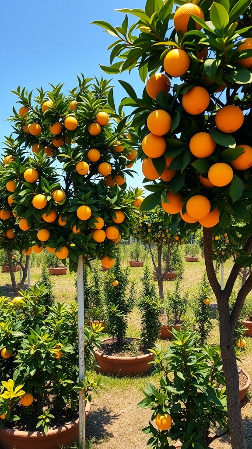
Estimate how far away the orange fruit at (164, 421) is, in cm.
163.4
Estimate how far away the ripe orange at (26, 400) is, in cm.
238.7
